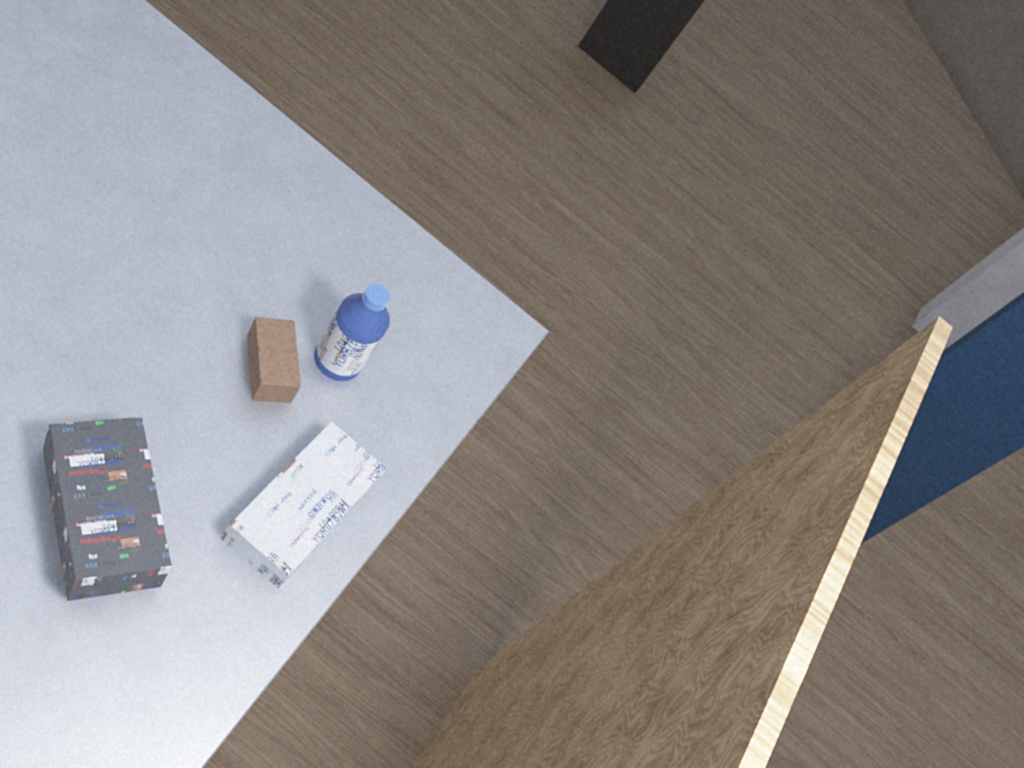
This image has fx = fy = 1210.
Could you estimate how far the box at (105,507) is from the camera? 4.1 ft
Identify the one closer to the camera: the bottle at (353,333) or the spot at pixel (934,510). the bottle at (353,333)
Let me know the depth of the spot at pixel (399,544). 8.2 ft
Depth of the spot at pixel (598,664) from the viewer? 5.3 ft
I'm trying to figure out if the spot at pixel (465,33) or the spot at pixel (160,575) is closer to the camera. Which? the spot at pixel (160,575)
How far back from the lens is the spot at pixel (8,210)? 4.7 ft
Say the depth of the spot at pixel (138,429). 4.3 ft
